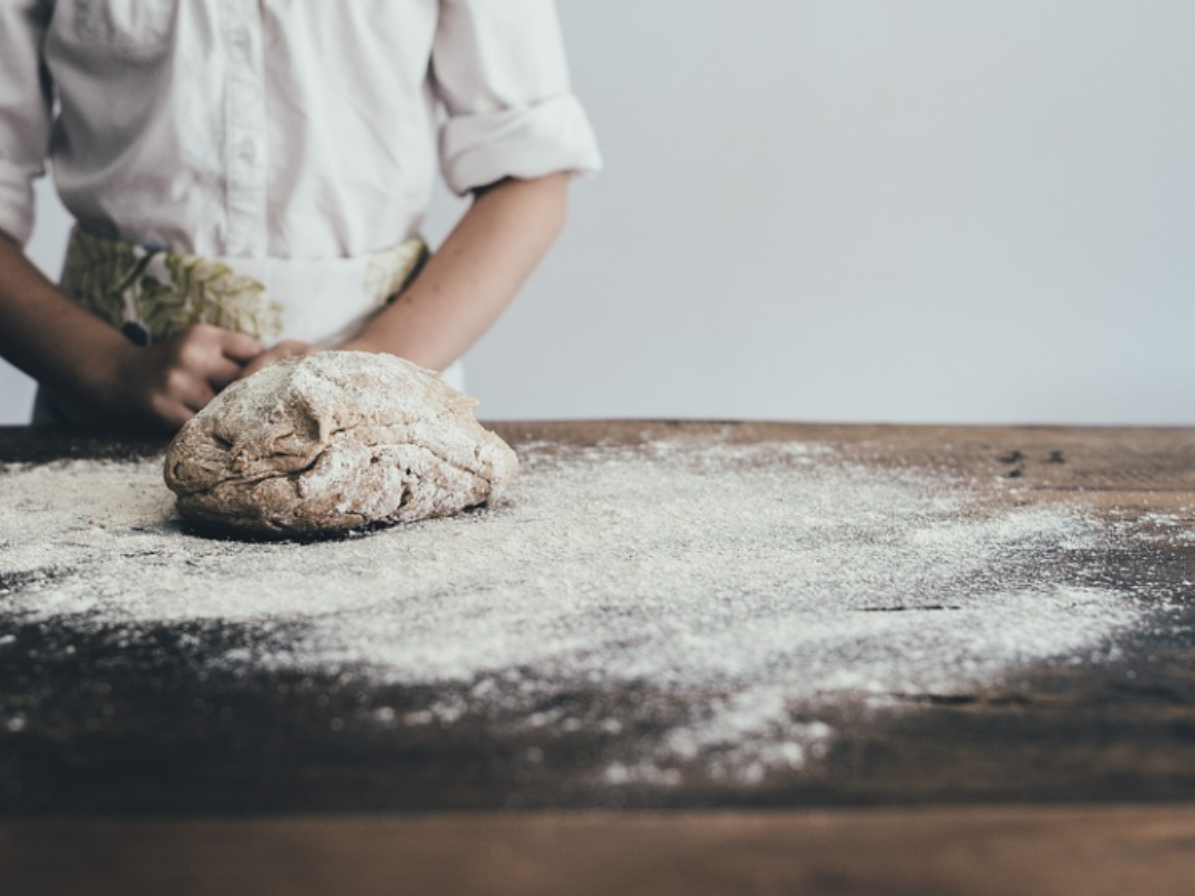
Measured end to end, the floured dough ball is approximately twenty-three centimetres.
